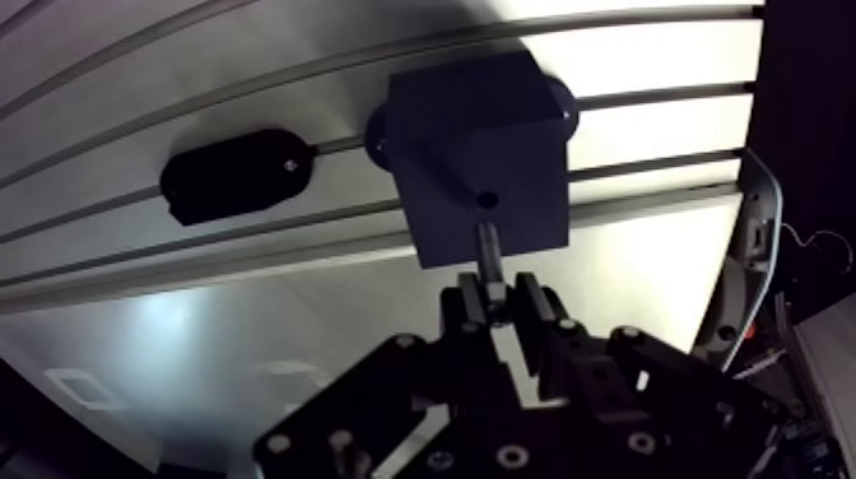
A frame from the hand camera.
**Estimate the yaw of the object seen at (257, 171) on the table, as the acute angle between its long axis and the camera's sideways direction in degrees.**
10

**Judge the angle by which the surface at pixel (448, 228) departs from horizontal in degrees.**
2

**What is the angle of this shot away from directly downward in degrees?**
41

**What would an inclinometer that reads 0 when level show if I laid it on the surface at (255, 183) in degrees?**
21

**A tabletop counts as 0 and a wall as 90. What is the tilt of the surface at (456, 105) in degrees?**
86

